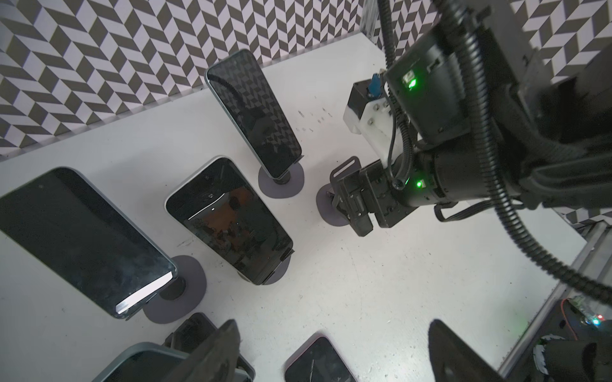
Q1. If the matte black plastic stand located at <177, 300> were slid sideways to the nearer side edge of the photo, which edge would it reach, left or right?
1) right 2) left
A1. 2)

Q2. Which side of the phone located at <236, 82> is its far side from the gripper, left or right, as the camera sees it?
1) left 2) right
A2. 1)

